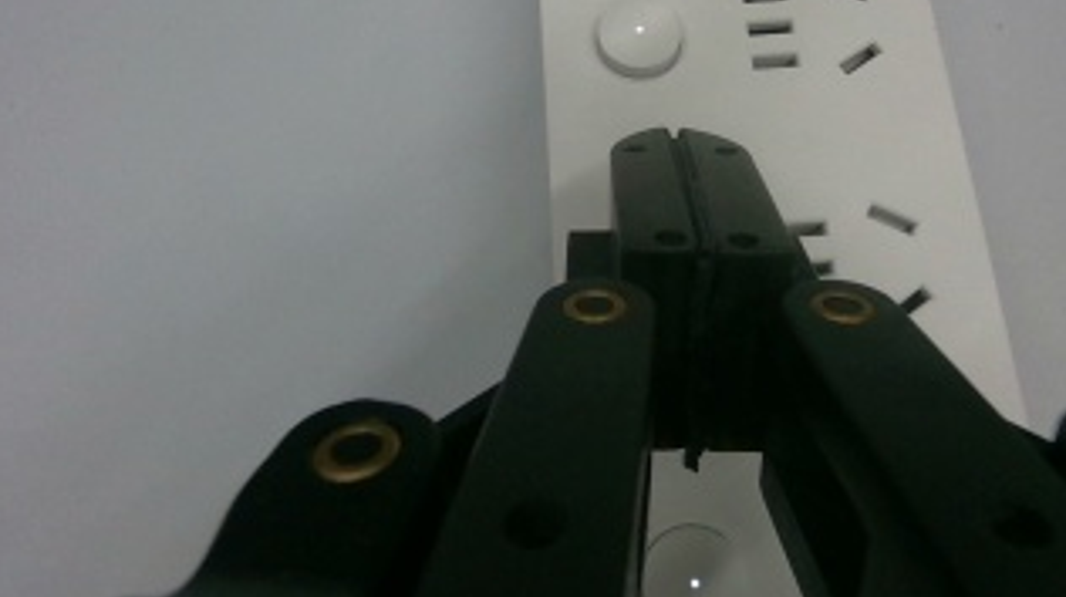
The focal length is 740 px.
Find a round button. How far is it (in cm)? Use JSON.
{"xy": [639, 28], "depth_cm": 12.3}
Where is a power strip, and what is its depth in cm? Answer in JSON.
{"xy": [737, 15], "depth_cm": 12.6}
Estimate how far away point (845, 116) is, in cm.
12.0
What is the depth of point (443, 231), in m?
0.15
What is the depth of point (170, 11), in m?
0.16
